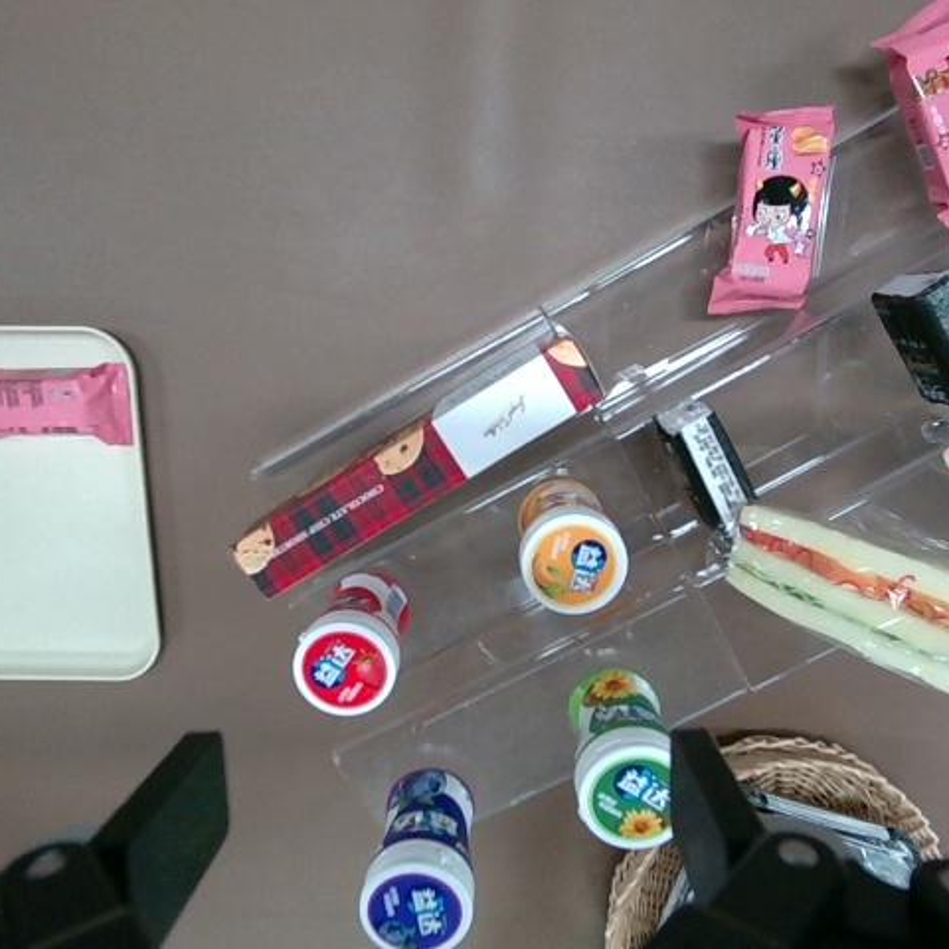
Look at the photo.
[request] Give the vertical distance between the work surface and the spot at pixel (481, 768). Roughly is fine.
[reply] About 149 mm.
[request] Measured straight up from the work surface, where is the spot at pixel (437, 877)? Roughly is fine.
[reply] About 231 mm.
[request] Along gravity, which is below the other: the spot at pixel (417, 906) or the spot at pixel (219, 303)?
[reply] The spot at pixel (219, 303).
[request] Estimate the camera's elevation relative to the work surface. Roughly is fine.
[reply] About 541 mm.
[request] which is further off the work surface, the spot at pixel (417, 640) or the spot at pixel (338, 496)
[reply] The spot at pixel (338, 496).
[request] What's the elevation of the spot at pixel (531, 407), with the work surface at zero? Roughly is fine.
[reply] About 111 mm.
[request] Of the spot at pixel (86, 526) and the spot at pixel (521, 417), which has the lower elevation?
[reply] The spot at pixel (86, 526).
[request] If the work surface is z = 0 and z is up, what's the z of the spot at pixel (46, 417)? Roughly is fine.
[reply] About 39 mm.
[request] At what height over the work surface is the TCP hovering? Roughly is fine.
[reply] About 401 mm.
